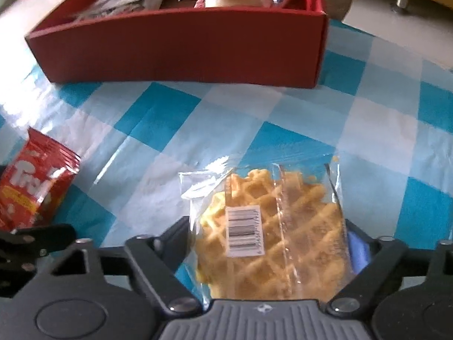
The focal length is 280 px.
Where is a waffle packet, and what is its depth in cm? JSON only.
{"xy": [268, 226], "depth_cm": 12.3}
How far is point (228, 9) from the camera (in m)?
0.17
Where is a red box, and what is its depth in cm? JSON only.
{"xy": [274, 46], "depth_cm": 19.0}
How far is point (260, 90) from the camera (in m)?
0.22
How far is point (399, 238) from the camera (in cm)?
15.6
